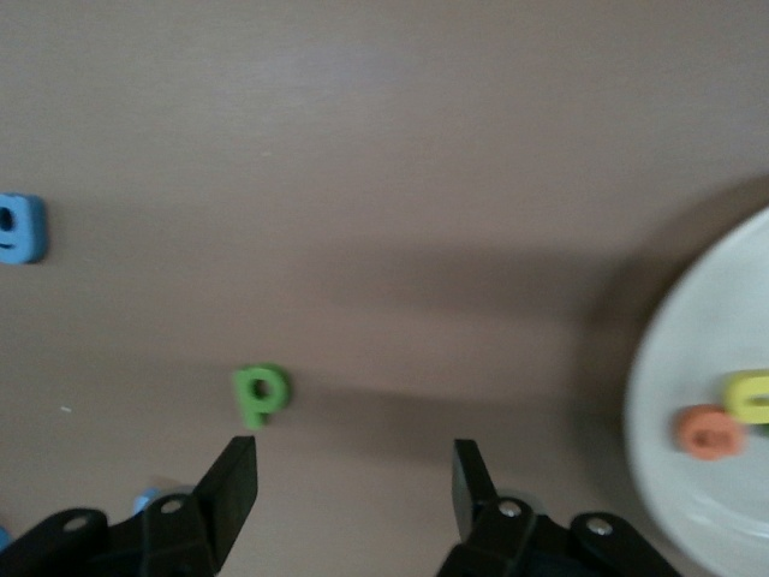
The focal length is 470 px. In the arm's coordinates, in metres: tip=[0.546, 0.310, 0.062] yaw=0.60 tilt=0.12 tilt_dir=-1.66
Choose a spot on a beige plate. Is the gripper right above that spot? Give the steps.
Beige plate: at (685, 361)
Going straight down, the gripper lands at: (374, 384)
Offset right in the image ≈ 0.142 m
Offset up in the image ≈ 0.015 m
Image right, in the arm's axes = (cos(yaw), sin(yaw)) = (cos(0.60), sin(0.60)) = (0.825, 0.565)
Image up, in the arm's axes = (-sin(yaw), cos(yaw)) = (-0.565, 0.825)
Move = offset right × image right + offset up × image up = 0.142 × (0.825, 0.565) + 0.015 × (-0.565, 0.825) = (0.109, 0.093) m
Goal = tip + move = (0.546, 0.310) + (0.109, 0.093) = (0.655, 0.403) m
Length of the move = √(0.109² + 0.093²) = 0.143 m
Lined up (within 0.02 m)? 0.143 ≥ 0.02, so no
